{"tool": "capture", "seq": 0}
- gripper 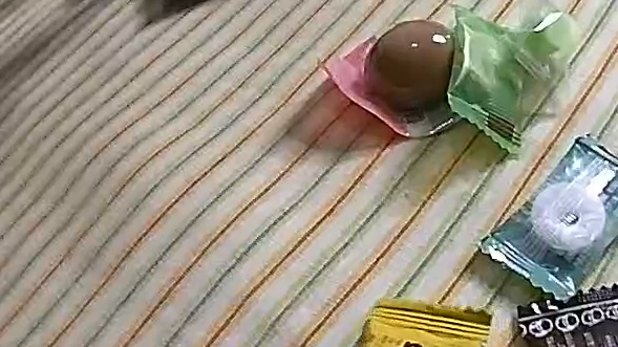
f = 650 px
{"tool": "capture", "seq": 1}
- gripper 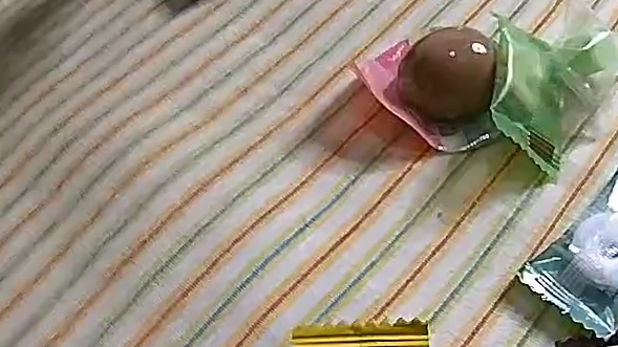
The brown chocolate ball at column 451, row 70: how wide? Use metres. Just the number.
0.026
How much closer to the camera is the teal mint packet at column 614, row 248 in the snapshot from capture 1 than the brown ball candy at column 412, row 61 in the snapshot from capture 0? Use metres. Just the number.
0.032
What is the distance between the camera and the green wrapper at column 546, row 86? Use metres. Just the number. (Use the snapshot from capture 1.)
0.156
